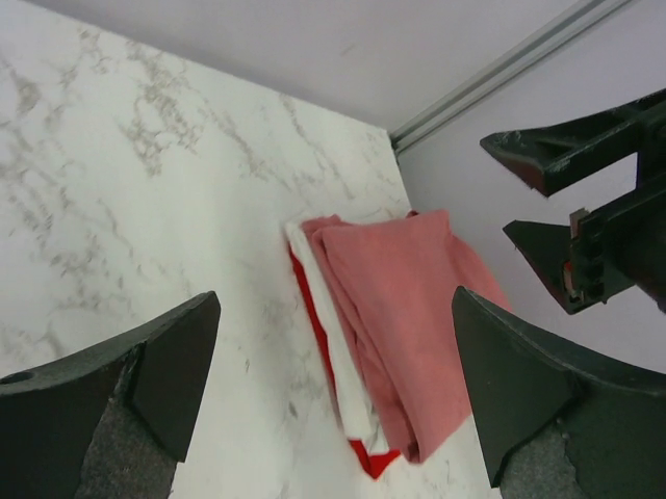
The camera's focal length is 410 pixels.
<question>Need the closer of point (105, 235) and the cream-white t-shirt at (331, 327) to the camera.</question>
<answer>Point (105, 235).</answer>
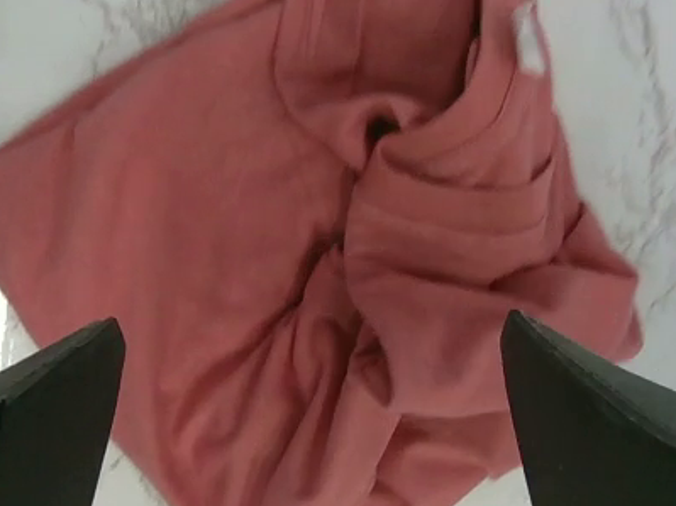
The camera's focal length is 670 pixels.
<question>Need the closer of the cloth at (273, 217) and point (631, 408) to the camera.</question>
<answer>Point (631, 408).</answer>
